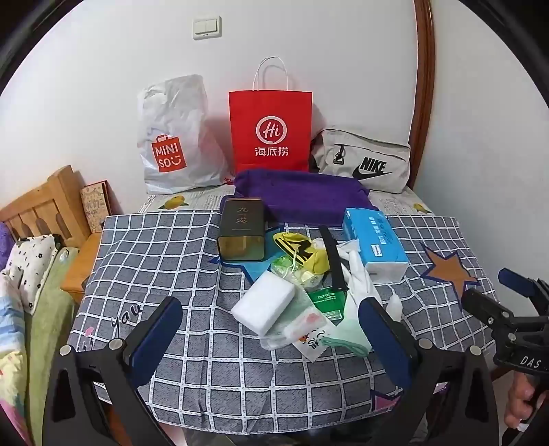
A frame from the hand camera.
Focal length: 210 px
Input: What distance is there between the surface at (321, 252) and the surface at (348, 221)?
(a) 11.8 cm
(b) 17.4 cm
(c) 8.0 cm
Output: (a) 11.8 cm
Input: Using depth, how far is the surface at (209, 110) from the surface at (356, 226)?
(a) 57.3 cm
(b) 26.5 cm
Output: (a) 57.3 cm
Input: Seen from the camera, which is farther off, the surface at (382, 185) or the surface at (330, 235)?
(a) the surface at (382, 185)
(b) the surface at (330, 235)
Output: (a) the surface at (382, 185)
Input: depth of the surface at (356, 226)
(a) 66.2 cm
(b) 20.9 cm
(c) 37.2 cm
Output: (c) 37.2 cm
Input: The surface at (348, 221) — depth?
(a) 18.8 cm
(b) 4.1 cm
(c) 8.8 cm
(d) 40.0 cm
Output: (d) 40.0 cm
